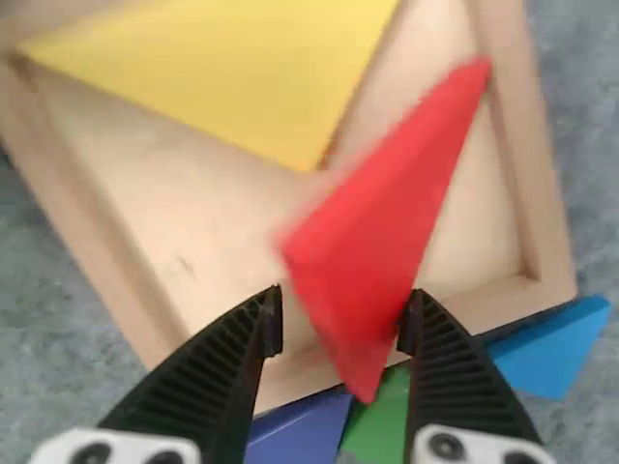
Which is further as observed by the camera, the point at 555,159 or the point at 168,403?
the point at 555,159

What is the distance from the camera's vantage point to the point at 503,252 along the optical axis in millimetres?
128

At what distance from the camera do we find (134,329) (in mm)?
120

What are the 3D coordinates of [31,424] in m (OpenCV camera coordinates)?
(-0.085, 0.062, 0.137)

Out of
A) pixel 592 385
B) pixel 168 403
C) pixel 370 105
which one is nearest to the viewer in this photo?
pixel 168 403

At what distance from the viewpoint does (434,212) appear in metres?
0.116

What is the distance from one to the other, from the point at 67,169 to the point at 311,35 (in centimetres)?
6.7

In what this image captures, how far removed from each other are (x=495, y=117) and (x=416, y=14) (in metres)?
0.032

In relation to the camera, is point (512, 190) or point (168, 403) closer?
point (168, 403)

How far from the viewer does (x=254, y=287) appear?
128 mm

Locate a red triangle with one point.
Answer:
[387,222]

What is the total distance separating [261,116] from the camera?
0.105 m

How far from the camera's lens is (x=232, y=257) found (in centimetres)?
12.4

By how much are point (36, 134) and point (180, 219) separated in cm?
3.9

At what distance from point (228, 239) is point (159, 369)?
1.57 inches

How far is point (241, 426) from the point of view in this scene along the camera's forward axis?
97mm

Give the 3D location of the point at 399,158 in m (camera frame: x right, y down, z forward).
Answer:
(0.022, -0.016, 0.101)

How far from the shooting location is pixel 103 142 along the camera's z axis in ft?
0.359
